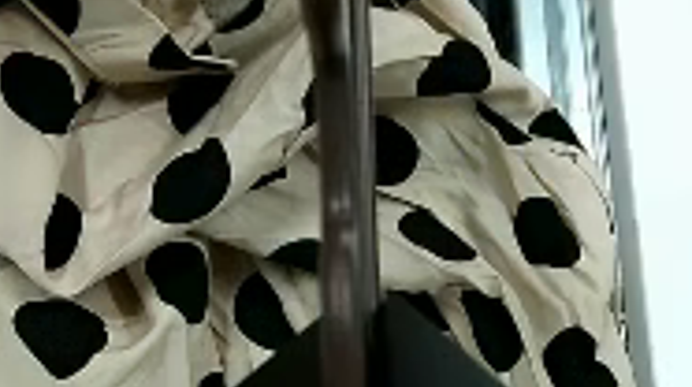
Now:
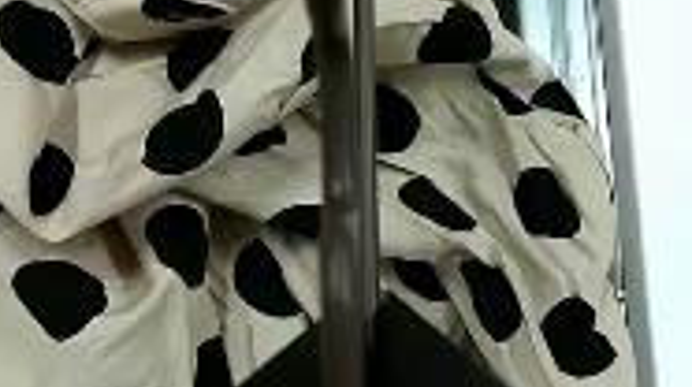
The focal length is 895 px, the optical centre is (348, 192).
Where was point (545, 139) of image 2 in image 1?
[544, 169]
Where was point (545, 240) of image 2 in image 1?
[545, 269]
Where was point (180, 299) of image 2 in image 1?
[181, 336]
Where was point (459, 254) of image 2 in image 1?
[459, 285]
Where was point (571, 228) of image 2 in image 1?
[571, 258]
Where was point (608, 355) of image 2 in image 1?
[609, 384]
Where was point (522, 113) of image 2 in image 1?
[521, 143]
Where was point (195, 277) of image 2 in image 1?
[195, 313]
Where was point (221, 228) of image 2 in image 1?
[221, 264]
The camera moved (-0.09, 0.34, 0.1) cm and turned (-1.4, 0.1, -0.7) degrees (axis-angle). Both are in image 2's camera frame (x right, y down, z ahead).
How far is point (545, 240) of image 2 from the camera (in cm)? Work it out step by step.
In image 1: (545, 269)
Lens distortion: small
Corrected for the turn = (545, 269) rotated by (1.4, -0.1, 0.7) degrees = (542, 249)
Parallax in y = 249 − 240 = 9 px, too small to triangulate
Estimated depth ≈ 28.6 cm
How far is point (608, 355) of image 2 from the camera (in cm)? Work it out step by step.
In image 1: (609, 384)
Lens distortion: small
Corrected for the turn = (609, 384) rotated by (1.4, -0.1, 0.7) degrees = (604, 364)
Parallax in y = 364 − 355 = 9 px, too small to triangulate
Estimated depth ≈ 28.1 cm
